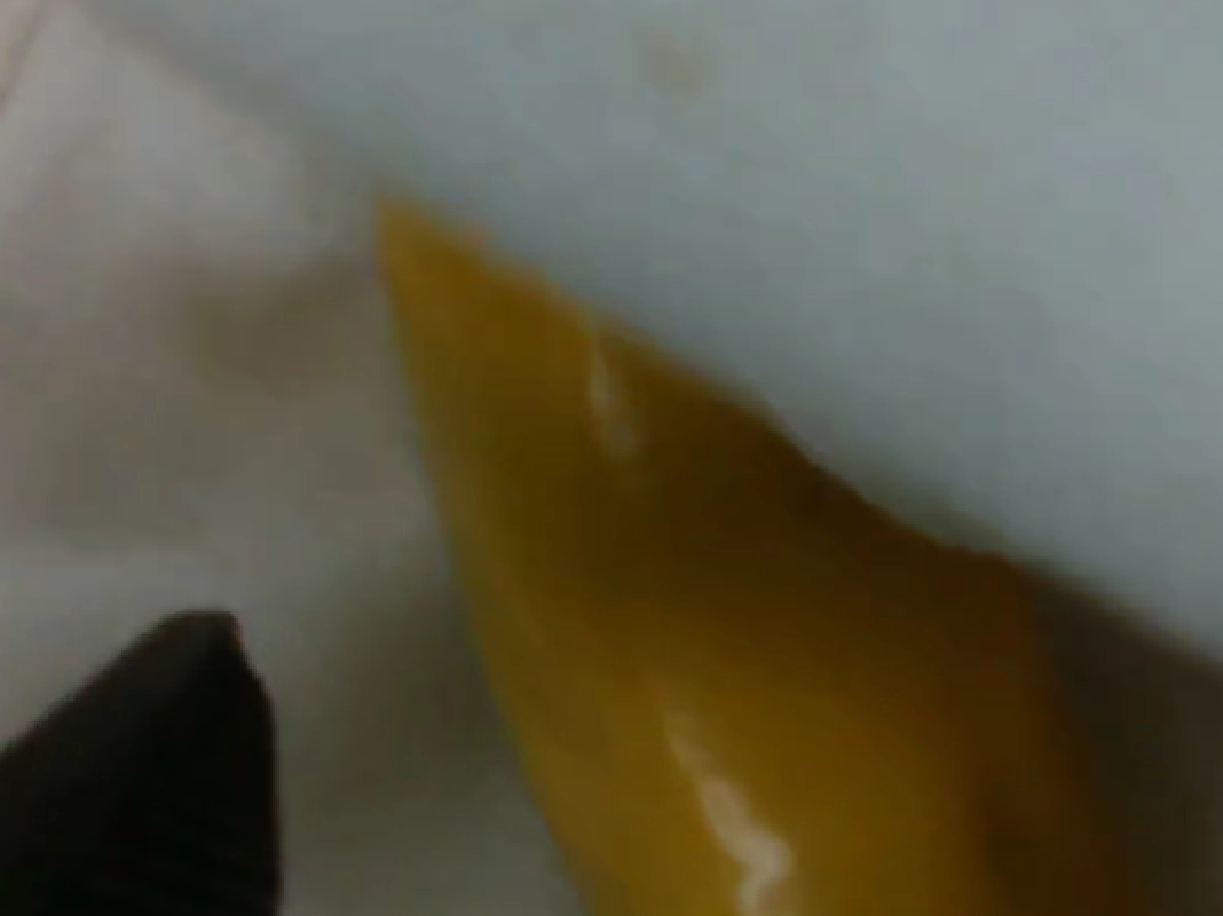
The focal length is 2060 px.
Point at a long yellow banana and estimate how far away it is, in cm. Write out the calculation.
Pixel: (775, 678)
Opposite edges: (514, 729), (981, 559)
Size in pixels = √((981 − 514)² + (729 − 559)²) = 497 px
Actual size ≈ 3.2 cm
Depth = focal length × actual size ÷ size in pixels = 2060 × 3.2 ÷ 497 = 13.3 cm
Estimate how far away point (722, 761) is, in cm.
12.5
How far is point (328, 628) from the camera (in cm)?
15.2
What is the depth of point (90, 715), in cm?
10.0
